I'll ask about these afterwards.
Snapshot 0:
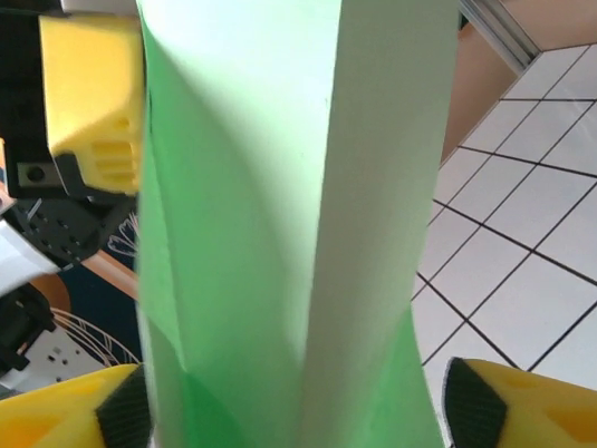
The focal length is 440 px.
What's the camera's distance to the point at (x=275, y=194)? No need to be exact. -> about 8 centimeters
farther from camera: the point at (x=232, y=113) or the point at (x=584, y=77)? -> the point at (x=584, y=77)
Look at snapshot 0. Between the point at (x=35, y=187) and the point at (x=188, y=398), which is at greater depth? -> the point at (x=35, y=187)
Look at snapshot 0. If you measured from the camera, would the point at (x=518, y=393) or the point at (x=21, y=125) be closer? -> the point at (x=518, y=393)
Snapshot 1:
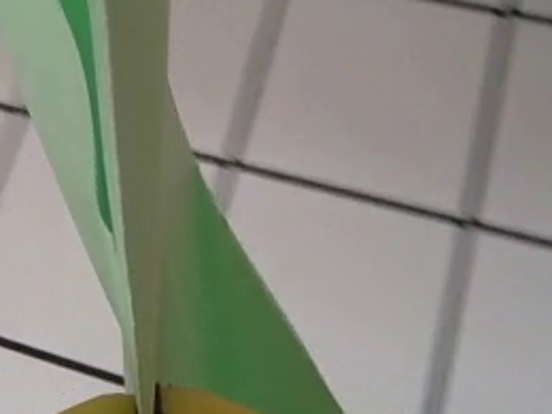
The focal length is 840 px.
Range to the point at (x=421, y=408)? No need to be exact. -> about 34 centimeters
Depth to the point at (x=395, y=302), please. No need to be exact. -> about 35 centimeters
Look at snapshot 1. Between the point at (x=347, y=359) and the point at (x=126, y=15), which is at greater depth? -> the point at (x=347, y=359)
